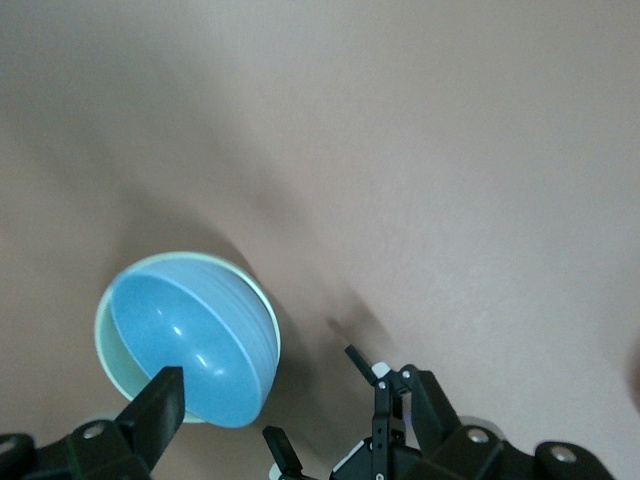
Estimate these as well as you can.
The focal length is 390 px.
Estimate the camera's range to the blue bowl. 0.296 m
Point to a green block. not found
Point to a stacked green bowl. (118, 359)
Please compute the straight-line distance between the surface at (363, 261) and the surface at (351, 332). 0.064 m
